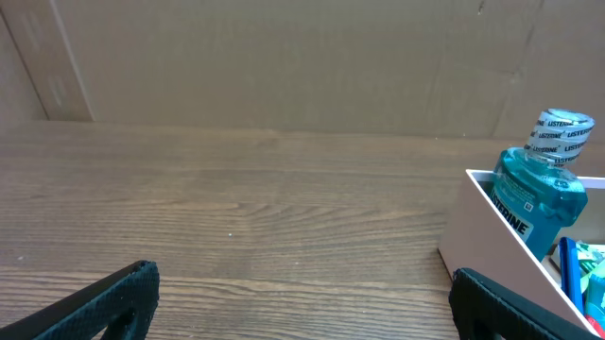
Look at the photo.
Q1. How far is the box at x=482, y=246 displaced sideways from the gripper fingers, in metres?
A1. Probably 0.148 m right.

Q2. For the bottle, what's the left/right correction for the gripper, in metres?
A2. About 0.174 m right.

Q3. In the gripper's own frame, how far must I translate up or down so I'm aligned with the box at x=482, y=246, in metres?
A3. Shift 0.094 m down.

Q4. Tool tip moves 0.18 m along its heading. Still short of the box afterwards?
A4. Nope.

